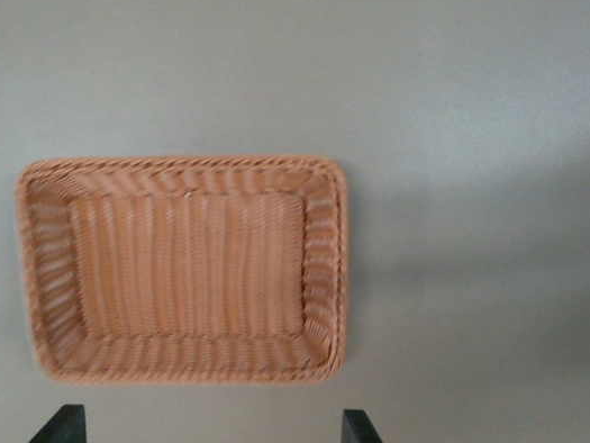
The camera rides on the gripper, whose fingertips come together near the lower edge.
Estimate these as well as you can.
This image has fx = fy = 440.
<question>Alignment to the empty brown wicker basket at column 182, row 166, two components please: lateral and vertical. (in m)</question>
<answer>left by 0.050 / up by 0.140</answer>
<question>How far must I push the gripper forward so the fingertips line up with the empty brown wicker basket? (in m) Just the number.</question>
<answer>0.292</answer>
